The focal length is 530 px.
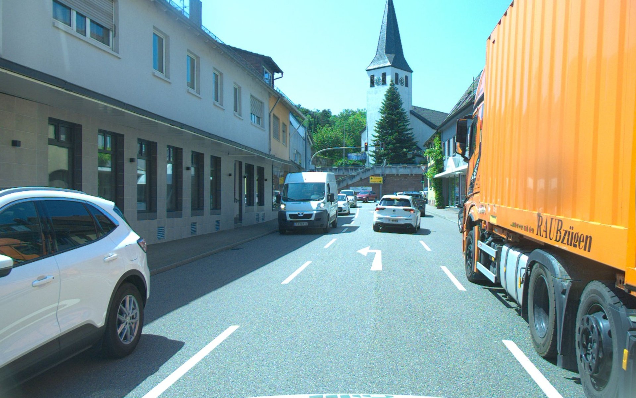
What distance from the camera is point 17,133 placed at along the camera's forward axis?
33.4 ft

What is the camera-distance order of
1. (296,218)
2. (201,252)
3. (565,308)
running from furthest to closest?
(296,218) → (201,252) → (565,308)

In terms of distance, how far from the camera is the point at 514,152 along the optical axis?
678 cm

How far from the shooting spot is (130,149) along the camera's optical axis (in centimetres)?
1433

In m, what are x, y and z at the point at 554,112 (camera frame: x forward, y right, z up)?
(5.17, 2.23, 0.77)

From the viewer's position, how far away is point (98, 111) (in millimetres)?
11686

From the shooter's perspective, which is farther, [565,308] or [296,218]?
[296,218]

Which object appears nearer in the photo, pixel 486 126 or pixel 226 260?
pixel 486 126

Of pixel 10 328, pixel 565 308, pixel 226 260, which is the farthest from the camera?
pixel 226 260

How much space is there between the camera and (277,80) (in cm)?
3320

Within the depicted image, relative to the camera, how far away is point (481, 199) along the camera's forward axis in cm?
918

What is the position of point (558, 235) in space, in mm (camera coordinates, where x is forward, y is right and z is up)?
(4921, 2165, -347)

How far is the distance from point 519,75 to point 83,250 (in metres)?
5.35

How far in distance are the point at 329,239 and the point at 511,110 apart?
11.8 m

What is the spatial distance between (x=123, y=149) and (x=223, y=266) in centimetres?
452

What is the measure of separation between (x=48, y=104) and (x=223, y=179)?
10788 millimetres

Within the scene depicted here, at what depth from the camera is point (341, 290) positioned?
864cm

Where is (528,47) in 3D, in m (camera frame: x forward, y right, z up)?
(6.35, 2.43, 1.67)

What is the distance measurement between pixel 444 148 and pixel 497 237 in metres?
38.7

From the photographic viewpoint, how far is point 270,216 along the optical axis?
94.9 feet

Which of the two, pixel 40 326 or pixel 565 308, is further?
pixel 565 308

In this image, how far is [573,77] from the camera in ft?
15.4

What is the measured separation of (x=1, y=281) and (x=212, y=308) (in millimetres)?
4018
